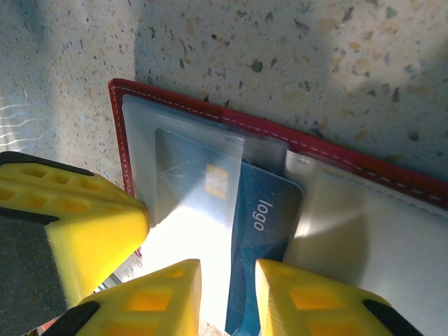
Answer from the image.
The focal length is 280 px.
How much is the distance from the grey-silver card at (199, 175) to the blue card at (265, 209), in inches? Answer in JSON. -> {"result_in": 1.0}
Given point (165, 199) and the blue card at (265, 209), return the one farther from the camera. Answer in JSON. -> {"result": "point (165, 199)"}
Please report the distance between the lens and point (151, 209). (in inches) Answer in JSON. -> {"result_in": 4.8}
